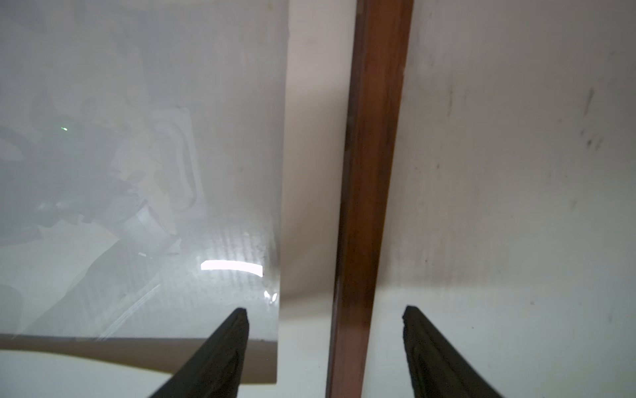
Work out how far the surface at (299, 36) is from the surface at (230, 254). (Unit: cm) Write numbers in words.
Ten centimetres.
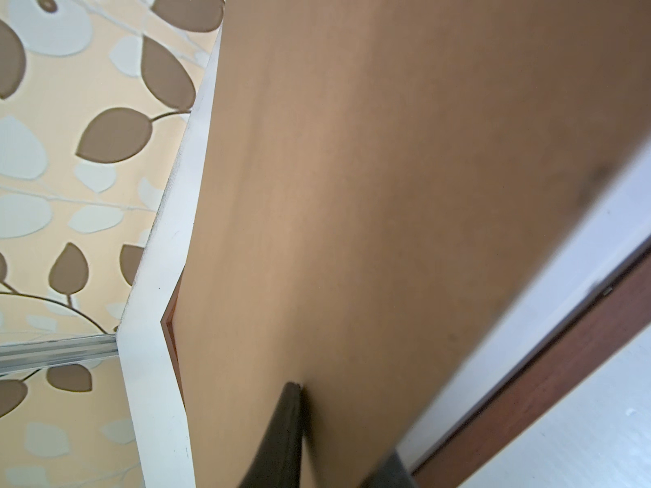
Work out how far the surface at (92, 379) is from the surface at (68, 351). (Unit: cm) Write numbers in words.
Seven centimetres.
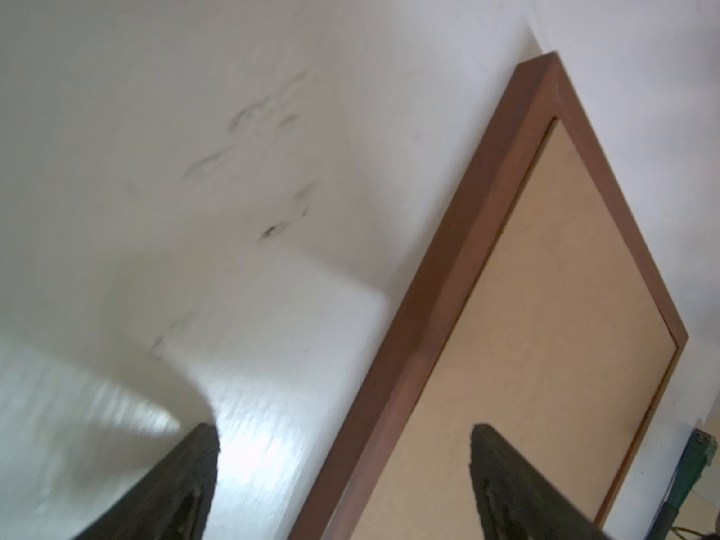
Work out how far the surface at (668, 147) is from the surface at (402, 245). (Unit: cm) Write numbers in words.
Twenty-four centimetres.
